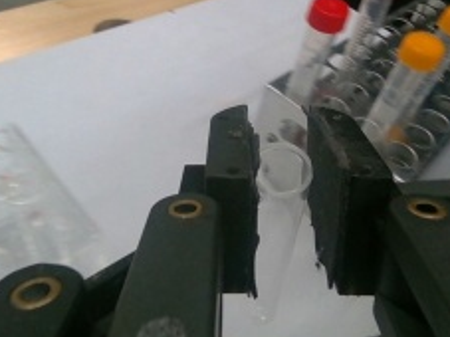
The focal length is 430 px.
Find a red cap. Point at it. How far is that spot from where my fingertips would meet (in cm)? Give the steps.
Where the fingertips would meet: at (271, 144), depth ~ 11.2 cm
Red cap: at (328, 8), depth ~ 22.0 cm
Ahead = object depth - fingertip depth = 22.0 - 11.2 = 10.8 cm
Right of the fingertips ~ 3.8 cm
Down from the fingertips ~ -6.7 cm
Total distance = sqrt(ahead**2 + right**2 + down**2) = sqrt(10.8**2 + 3.8**2 + (-6.7)**2) = 13.3 cm
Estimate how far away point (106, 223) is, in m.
0.261
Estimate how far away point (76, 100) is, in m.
0.329
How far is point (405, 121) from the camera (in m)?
0.260
